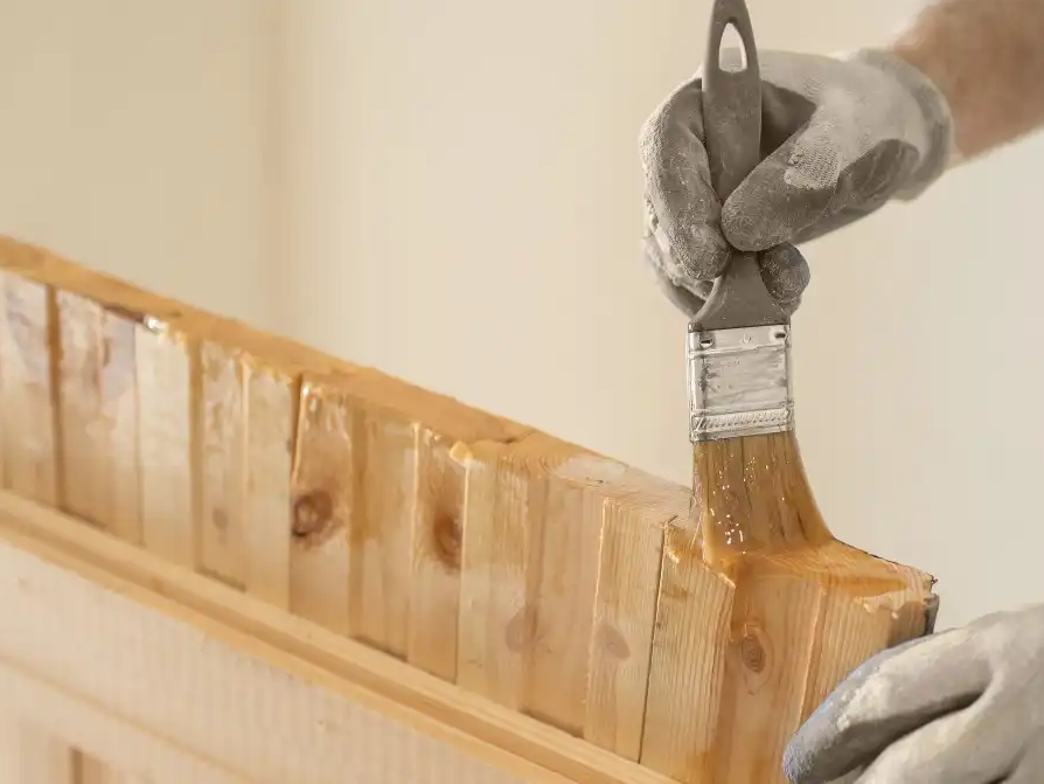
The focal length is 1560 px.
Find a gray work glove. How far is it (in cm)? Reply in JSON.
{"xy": [799, 170], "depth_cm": 63.0}
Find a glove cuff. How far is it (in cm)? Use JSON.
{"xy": [931, 113], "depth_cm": 76.1}
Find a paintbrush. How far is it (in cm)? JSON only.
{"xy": [743, 346], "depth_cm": 59.8}
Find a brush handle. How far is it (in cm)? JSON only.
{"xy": [732, 164], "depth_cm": 62.9}
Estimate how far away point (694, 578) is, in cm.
59.7
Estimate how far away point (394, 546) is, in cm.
66.5
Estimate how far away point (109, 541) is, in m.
0.733
